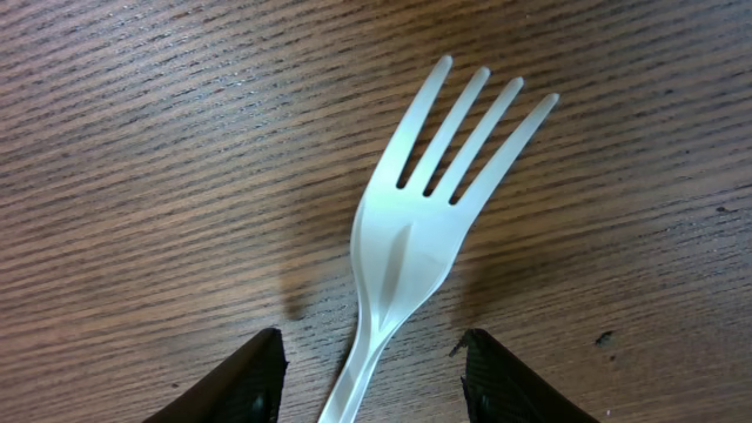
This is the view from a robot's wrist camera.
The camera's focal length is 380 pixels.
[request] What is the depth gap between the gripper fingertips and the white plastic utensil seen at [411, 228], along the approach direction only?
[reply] 1.0 cm
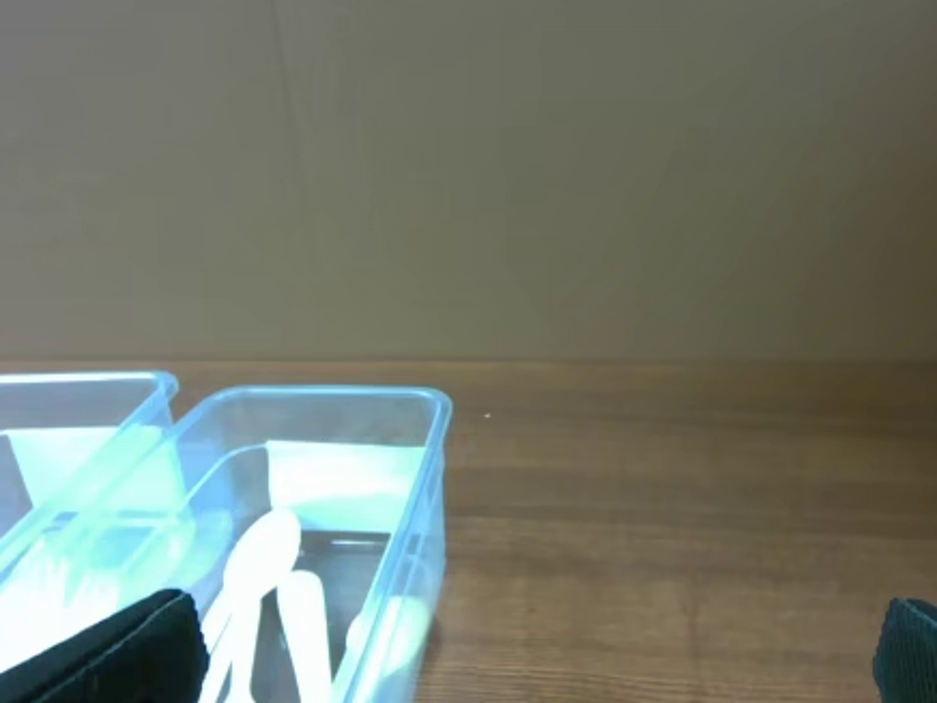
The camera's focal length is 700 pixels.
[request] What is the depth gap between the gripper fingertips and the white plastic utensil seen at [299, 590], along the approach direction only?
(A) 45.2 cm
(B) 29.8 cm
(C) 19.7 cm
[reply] C
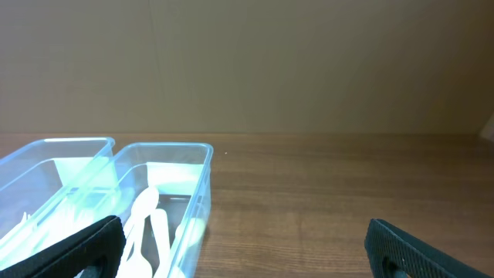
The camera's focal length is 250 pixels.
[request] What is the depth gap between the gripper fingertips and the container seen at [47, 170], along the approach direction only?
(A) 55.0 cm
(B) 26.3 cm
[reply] B
